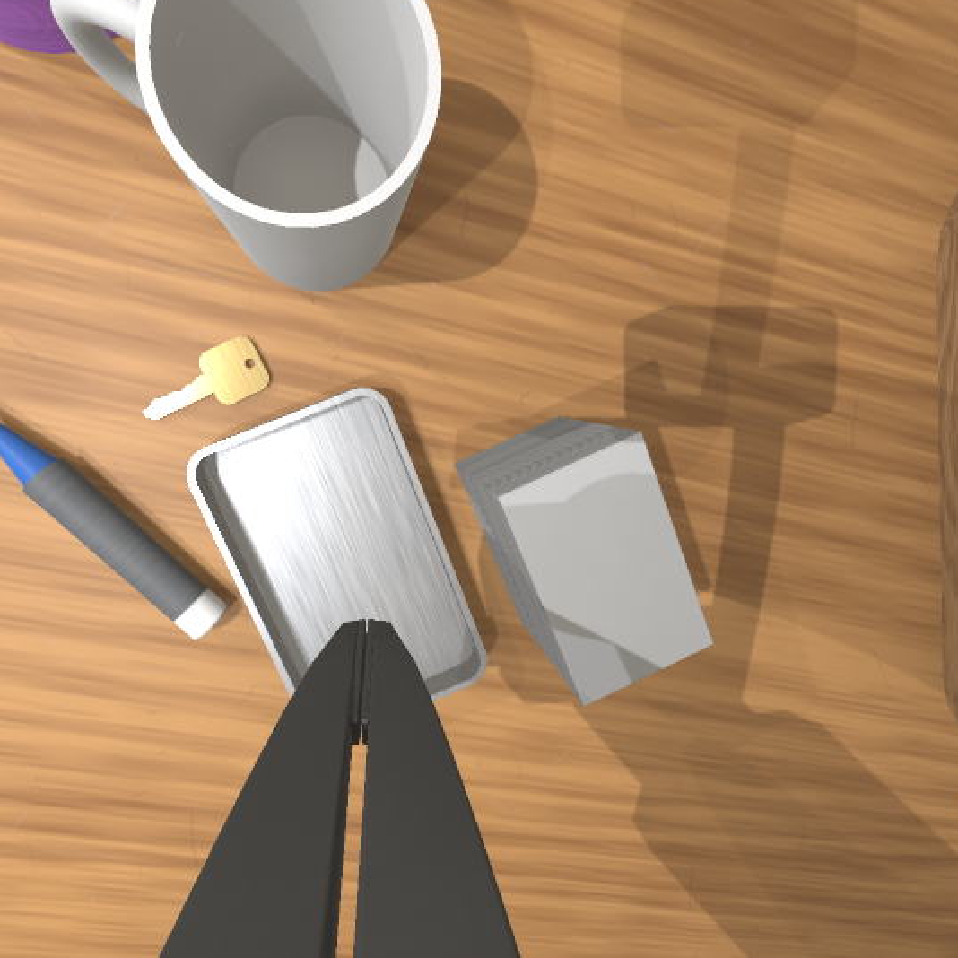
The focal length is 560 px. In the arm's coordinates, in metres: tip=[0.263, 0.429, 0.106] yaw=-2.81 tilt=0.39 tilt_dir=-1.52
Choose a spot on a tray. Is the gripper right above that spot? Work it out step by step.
Tray: at (336, 539)
Spot straight below the gripper: (355, 518)
Offset right in the image ≈ -0.008 m
Offset up in the image ≈ -0.009 m
Image right, in the arm's axes = (cos(yaw), sin(yaw)) = (cos(-2.81), sin(-2.81)) = (-0.946, -0.326)
Image up, in the arm's axes = (-sin(yaw), cos(yaw)) = (0.326, -0.946)
Move = offset right · image right + offset up · image up = -0.008 · (-0.946, -0.326) + (-0.009) · (0.326, -0.946) = (0.005, 0.011) m
New position = tip + move = (0.263, 0.429) + (0.005, 0.011) = (0.268, 0.440) m
Distance to move = √(0.005² + 0.011²) = 0.012 m
Lined up (within 0.02 m)? 0.012 < 0.02, so yes
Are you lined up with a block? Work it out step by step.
Block: at (587, 551)
Spot straight below the gripper: (355, 518)
Offset right in the image ≈ 0.075 m
Offset up in the image ≈ 0.003 m
Image right, in the arm's axes = (cos(yaw), sin(yaw)) = (cos(-2.81), sin(-2.81)) = (-0.946, -0.326)
Image up, in the arm's axes = (-sin(yaw), cos(yaw)) = (0.326, -0.946)
Move = offset right · image right + offset up · image up = 0.075 · (-0.946, -0.326) + 0.003 · (0.326, -0.946) = (-0.070, -0.027) m
New position = tip + move = (0.263, 0.429) + (-0.070, -0.027) = (0.193, 0.402) m
Distance to move = √((-0.070)² + (-0.027)²) = 0.075 m
Lined up (within 0.02 m)? 0.075 ≥ 0.02, so no
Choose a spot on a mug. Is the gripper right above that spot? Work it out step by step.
Mug: at (278, 108)
Spot straight below the gripper: (355, 518)
Offset right in the image ≈ -0.024 m
Offset up in the image ≈ 0.157 m
Image right, in the arm's axes = (cos(yaw), sin(yaw)) = (cos(-2.81), sin(-2.81)) = (-0.946, -0.326)
Image up, in the arm's axes = (-sin(yaw), cos(yaw)) = (0.326, -0.946)
Move = offset right · image right + offset up · image up = -0.024 · (-0.946, -0.326) + 0.157 · (0.326, -0.946) = (0.074, -0.141) m
New position = tip + move = (0.263, 0.429) + (0.074, -0.141) = (0.337, 0.288) m
Distance to move = √(0.074² + (-0.141)²) = 0.159 m
Lined up (within 0.02 m)? 0.159 ≥ 0.02, so no
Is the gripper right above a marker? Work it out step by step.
Marker: at (104, 530)
Spot straight below the gripper: (355, 518)
Offset right in the image ≈ -0.096 m
Offset up in the image ≈ 0.003 m
Image right, in the arm's axes = (cos(yaw), sin(yaw)) = (cos(-2.81), sin(-2.81)) = (-0.946, -0.326)
Image up, in the arm's axes = (-sin(yaw), cos(yaw)) = (0.326, -0.946)
Move = offset right · image right + offset up · image up = -0.096 · (-0.946, -0.326) + 0.003 · (0.326, -0.946) = (0.092, 0.028) m
New position = tip + move = (0.263, 0.429) + (0.092, 0.028) = (0.355, 0.457) m
Distance to move = √(0.092² + 0.028²) = 0.096 m
Lined up (within 0.02 m)? 0.096 ≥ 0.02, so no
